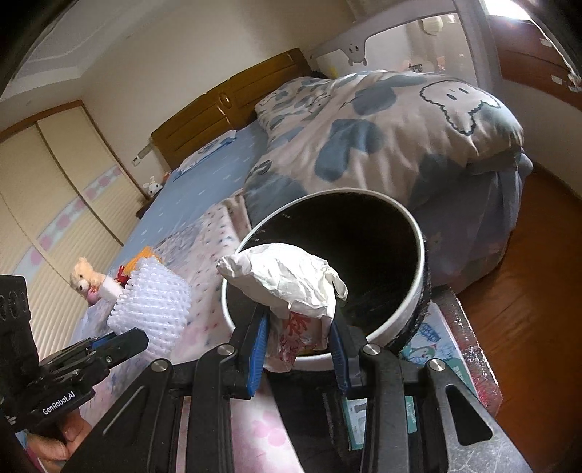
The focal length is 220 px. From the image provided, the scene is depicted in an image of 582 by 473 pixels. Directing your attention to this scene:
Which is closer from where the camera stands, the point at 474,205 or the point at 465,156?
the point at 465,156

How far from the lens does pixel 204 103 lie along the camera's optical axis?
1737 millimetres

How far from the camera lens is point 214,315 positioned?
23.1 cm

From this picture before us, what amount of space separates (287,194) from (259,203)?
58 millimetres

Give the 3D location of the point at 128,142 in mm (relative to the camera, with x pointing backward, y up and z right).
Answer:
(-1813, 1234, -1923)

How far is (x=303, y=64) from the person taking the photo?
1.619 m

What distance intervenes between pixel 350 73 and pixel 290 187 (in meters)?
1.375

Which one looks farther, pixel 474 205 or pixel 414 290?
pixel 474 205

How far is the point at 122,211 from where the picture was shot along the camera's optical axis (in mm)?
1855

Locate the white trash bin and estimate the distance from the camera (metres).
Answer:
(418,291), 0.143 metres

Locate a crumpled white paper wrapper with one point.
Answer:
(283, 276)

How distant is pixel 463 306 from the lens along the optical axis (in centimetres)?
59.4

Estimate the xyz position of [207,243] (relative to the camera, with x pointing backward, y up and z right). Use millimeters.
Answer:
(-363, 11, -151)

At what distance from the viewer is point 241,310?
0.711ft

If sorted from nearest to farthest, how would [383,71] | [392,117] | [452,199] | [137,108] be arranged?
[392,117]
[452,199]
[383,71]
[137,108]

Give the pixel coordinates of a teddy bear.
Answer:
[83, 276]

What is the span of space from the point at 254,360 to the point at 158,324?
0.111 metres

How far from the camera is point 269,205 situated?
1.138 ft

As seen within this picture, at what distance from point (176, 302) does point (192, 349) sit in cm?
8.9

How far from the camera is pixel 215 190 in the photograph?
865mm
